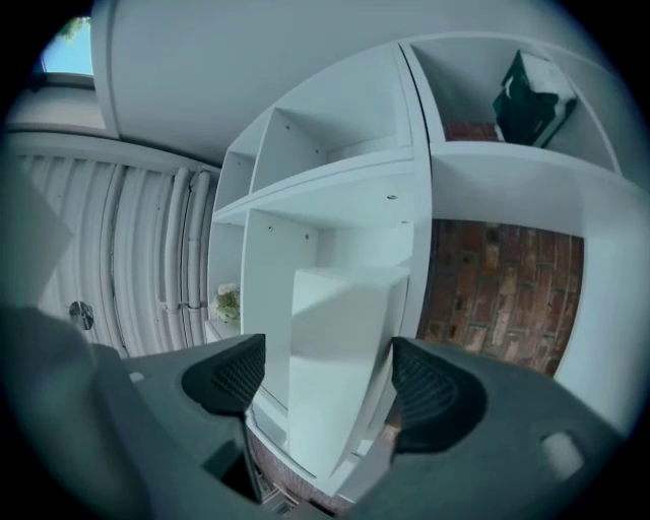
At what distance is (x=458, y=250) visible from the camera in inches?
12.82

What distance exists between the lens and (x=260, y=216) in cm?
33.4

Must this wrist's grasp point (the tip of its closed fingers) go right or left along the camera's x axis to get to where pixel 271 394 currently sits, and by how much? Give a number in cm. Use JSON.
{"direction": "left", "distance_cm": 10.7}

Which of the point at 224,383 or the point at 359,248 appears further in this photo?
the point at 359,248

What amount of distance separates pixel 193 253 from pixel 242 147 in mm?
840

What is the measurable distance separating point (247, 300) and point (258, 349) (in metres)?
0.292

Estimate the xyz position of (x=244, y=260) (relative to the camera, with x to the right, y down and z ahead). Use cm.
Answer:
(-17.8, 0.3, 31.7)

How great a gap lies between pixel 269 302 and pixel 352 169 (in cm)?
35.0

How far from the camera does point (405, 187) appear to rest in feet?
0.530

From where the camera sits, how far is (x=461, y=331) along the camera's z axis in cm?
30.6

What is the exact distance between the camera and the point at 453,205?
0.693ft

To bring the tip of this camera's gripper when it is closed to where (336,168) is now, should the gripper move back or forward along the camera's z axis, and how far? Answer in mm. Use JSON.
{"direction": "forward", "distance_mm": 72}

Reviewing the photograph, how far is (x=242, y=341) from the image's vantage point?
6.6cm

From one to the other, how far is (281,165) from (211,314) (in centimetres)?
60.0

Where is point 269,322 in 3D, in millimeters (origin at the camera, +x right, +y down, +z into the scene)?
(-147, 168, 379)

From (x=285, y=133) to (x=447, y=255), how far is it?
0.546m

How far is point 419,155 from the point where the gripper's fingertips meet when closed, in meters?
0.185

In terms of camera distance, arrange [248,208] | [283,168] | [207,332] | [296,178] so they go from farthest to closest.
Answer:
[207,332] > [283,168] > [248,208] > [296,178]

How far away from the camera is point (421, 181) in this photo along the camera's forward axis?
0.122 metres

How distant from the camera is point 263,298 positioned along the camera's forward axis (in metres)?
0.360

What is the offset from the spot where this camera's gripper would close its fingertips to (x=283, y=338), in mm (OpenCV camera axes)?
(-115, 184, 314)

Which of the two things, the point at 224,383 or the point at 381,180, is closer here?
the point at 224,383

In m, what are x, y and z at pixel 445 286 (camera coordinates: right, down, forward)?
(0.317, 0.073, 0.342)

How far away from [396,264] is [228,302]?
547 mm

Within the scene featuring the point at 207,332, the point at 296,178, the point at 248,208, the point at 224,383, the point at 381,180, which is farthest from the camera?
the point at 207,332

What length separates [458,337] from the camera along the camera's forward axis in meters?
0.308

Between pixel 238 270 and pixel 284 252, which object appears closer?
pixel 284 252
